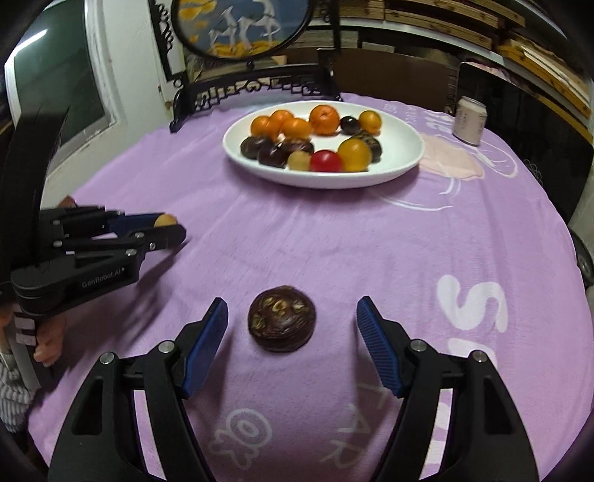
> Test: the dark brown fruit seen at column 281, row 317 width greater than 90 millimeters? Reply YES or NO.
NO
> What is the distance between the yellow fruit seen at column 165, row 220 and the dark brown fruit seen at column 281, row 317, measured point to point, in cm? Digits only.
12.9
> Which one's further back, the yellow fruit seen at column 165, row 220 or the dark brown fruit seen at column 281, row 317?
yellow fruit
